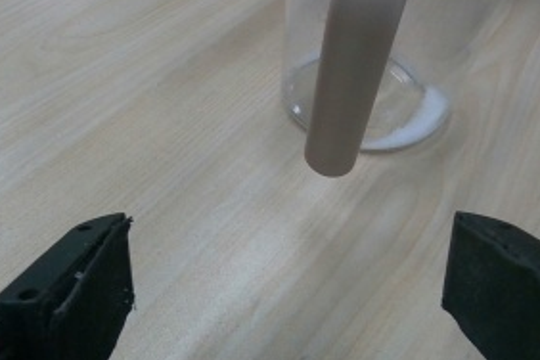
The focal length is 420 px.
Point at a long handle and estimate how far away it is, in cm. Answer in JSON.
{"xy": [368, 2], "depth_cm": 10.2}
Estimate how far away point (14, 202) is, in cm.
16.6
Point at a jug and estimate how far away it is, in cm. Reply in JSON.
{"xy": [368, 89], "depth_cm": 11.9}
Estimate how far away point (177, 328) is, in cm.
13.9
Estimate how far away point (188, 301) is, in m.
0.14
